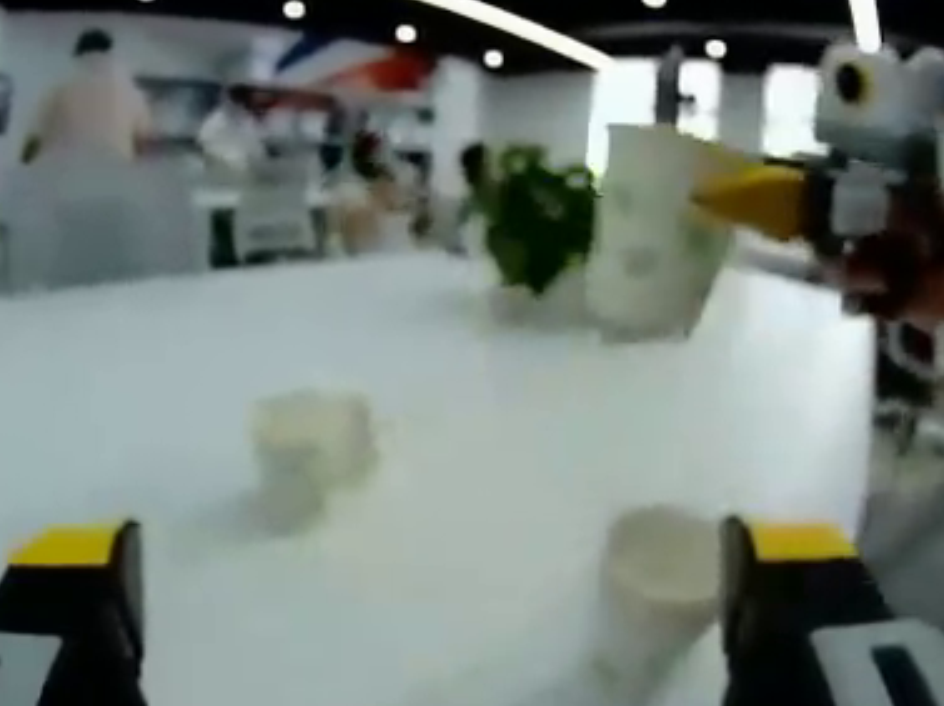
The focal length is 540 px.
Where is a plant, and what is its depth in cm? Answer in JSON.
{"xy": [539, 209], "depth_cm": 80.3}
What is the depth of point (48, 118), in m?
1.895
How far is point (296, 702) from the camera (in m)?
0.211
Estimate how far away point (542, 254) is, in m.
0.857
